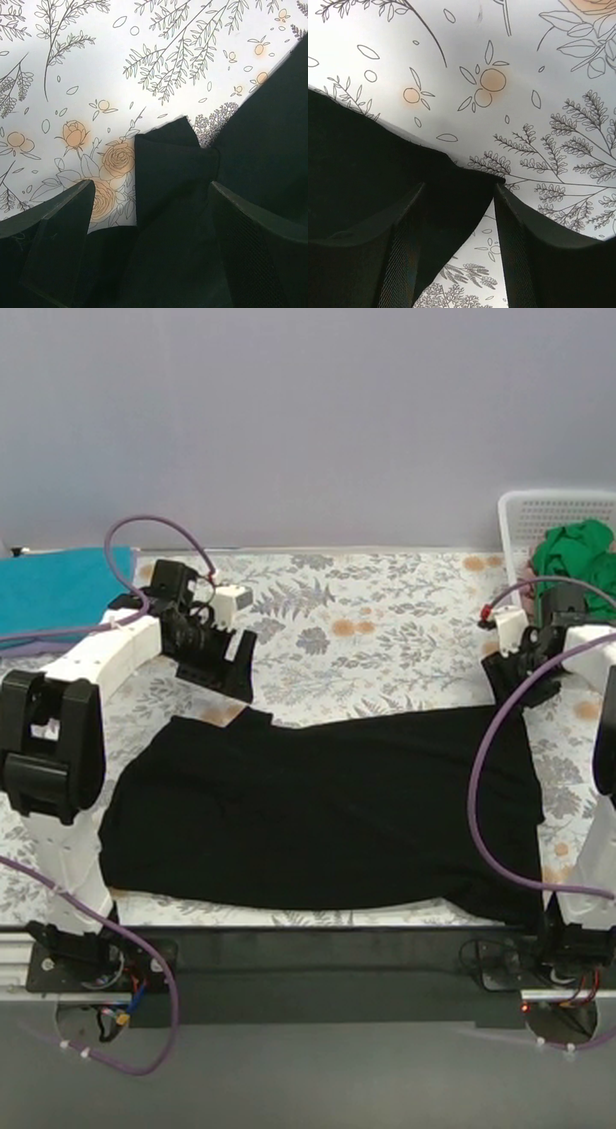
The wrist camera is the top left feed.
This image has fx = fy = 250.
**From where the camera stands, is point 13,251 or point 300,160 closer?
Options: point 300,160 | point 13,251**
point 13,251

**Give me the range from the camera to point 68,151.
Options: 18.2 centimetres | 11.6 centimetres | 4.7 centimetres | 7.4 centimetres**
18.2 centimetres

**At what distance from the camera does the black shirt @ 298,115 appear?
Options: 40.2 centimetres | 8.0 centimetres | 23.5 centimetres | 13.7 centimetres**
23.5 centimetres

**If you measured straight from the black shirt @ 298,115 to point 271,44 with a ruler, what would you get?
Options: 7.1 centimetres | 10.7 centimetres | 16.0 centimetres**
7.1 centimetres

